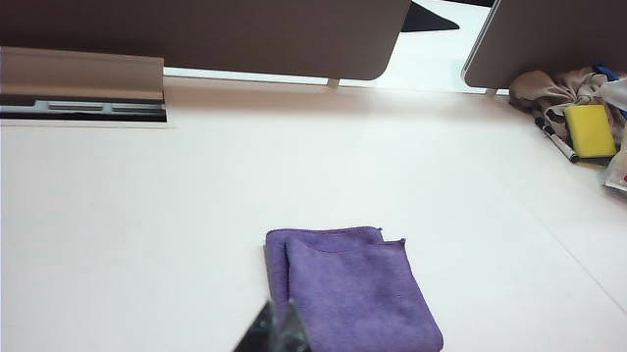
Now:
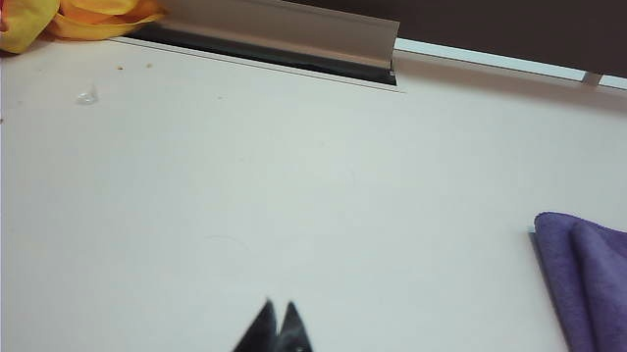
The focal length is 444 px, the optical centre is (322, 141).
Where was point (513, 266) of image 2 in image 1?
[248, 278]
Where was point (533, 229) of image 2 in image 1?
[264, 243]
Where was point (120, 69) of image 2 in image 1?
out of view
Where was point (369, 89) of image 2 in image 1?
[141, 131]
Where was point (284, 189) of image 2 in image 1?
[59, 264]
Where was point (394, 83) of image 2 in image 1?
[165, 119]
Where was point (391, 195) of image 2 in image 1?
[158, 243]
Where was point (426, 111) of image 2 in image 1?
[193, 145]
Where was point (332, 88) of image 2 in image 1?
[103, 138]
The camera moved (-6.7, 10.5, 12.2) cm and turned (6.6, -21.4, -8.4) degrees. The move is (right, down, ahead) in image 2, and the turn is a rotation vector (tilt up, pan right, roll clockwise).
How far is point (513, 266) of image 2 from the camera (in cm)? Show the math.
Same point in image 1: (248, 278)
Lens distortion: small
Corrected for the turn = (248, 278) rotated by (-6.6, 21.4, 8.4) degrees = (392, 336)
Shift in x = 392 - 513 = -121 px
Pixels from centre = 392 - 322 = 70 px
Depth = (focal length * move right - pixels from centre * move ahead) / shift = (444 * (-6.7) - 70 * 12.2) / (-121) = (-2974.8 - 854) / (-121) = -3828.8 / (-121) = 31.6 cm
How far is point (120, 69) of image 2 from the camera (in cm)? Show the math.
Same point in image 1: out of view, so can't triangulate
Depth ≈ 47.9 cm
